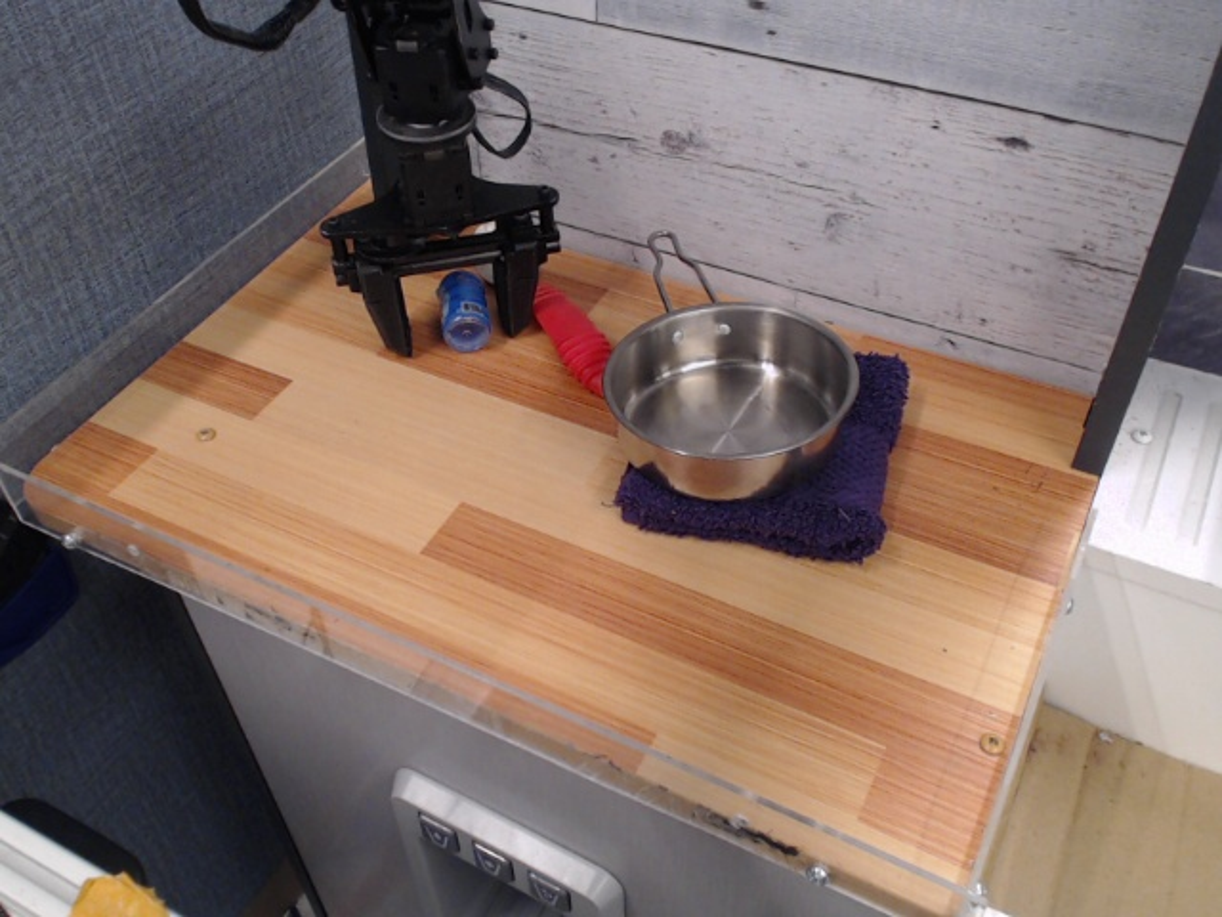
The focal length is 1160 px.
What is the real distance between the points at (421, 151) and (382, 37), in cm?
4.6
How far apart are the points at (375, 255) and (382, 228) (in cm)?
1.5
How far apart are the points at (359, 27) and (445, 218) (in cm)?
8.5
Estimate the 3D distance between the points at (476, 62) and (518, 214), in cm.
7.8
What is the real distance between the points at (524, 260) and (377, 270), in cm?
6.4
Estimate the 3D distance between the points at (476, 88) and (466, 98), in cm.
1.5
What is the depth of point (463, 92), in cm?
46.8
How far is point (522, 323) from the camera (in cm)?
53.7
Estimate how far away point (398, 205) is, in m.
0.504
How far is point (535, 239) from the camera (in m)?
0.509
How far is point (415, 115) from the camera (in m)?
0.459
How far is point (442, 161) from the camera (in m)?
0.474
